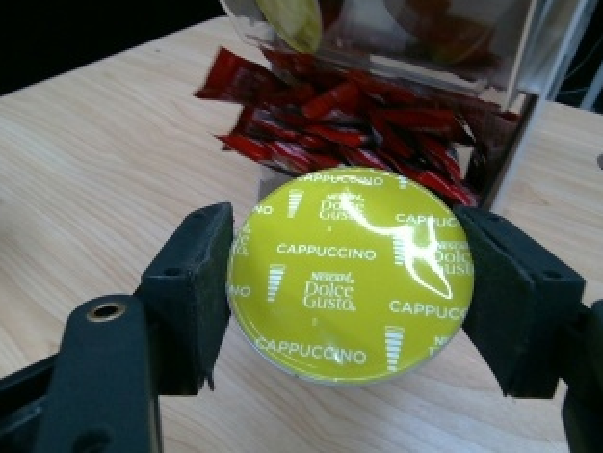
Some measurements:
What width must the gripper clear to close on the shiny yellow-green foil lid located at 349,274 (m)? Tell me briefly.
I'd say 0.054 metres.

